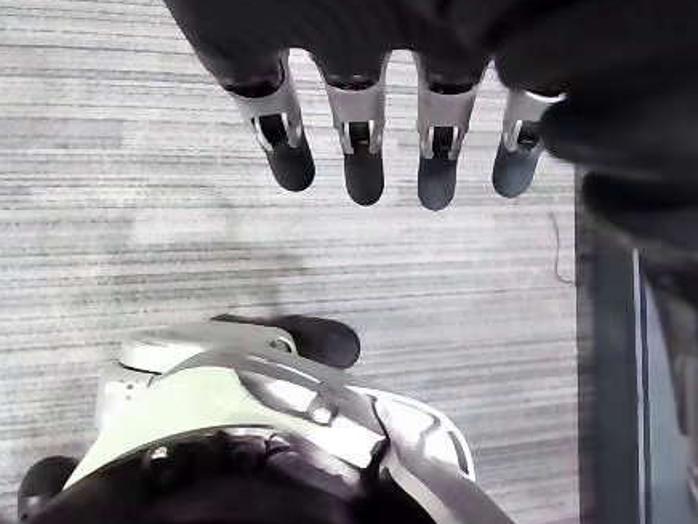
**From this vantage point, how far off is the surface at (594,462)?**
25.2 in.

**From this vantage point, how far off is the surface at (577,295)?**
25.9 in.

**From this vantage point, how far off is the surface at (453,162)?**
6.7 in.

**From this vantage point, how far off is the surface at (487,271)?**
25.5 in.

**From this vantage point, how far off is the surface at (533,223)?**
25.9 in.

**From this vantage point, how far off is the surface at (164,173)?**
23.8 in.

